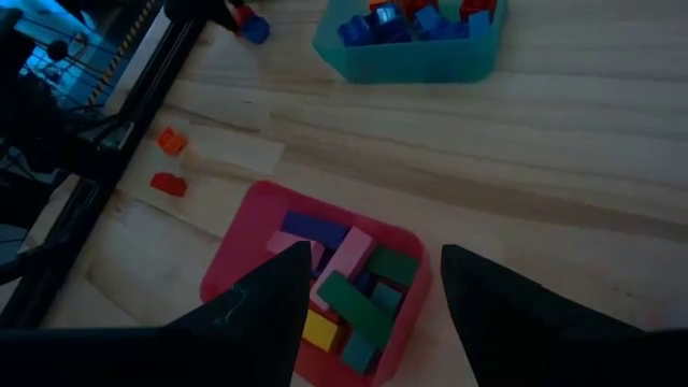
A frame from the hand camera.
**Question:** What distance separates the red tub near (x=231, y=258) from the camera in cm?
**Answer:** About 33.7 centimetres

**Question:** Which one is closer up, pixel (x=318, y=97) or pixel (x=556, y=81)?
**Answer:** Pixel (x=556, y=81)

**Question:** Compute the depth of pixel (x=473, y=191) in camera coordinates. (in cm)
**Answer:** About 31.1 centimetres

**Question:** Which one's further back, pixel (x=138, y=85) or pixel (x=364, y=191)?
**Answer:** Pixel (x=138, y=85)

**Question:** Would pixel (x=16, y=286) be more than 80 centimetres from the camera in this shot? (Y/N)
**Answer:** N

